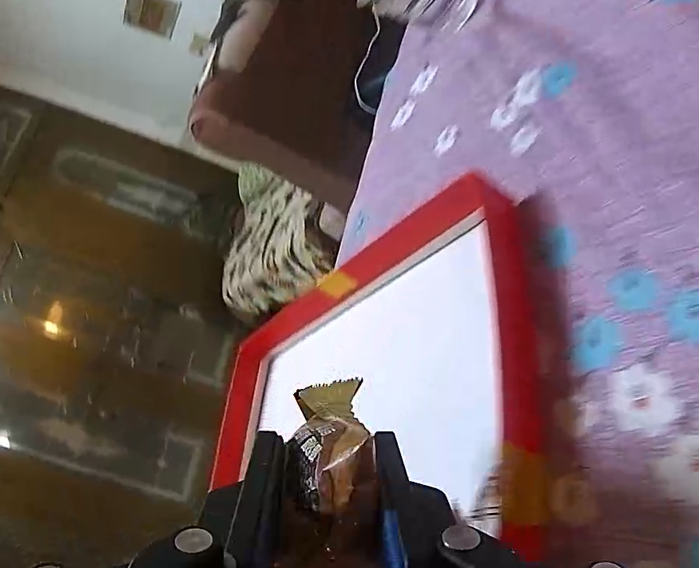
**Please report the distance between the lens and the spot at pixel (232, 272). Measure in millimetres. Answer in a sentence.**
Seen from the camera, the spot at pixel (232, 272) lies at a depth of 2671 mm.

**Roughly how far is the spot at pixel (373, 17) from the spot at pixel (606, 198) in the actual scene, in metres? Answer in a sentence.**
distance from the spot at pixel (373, 17) to the spot at pixel (606, 198) is roughly 1.465 m

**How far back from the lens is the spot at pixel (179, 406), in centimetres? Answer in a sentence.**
Looking through the camera, the spot at pixel (179, 406) is about 292.7 cm away.

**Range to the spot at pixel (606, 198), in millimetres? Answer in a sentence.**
The z-distance from the camera to the spot at pixel (606, 198) is 171 mm.

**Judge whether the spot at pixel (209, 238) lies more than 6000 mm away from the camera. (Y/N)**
N

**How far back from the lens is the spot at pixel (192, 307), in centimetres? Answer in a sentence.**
From where the picture was taken, the spot at pixel (192, 307) is about 308.5 cm away.

